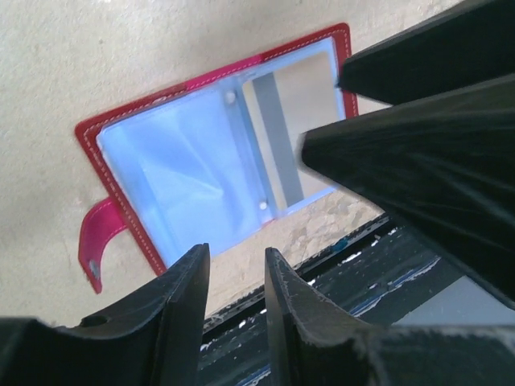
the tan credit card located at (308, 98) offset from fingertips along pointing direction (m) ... 0.10
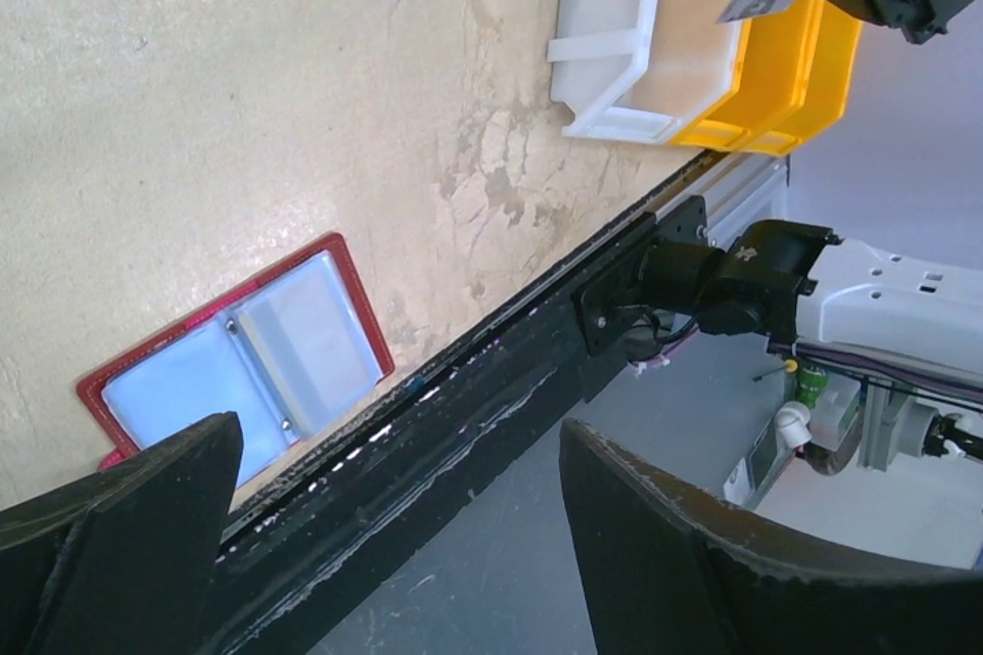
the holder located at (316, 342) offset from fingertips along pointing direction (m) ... 0.14
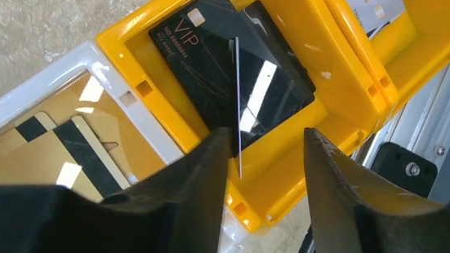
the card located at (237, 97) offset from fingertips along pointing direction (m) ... 0.09
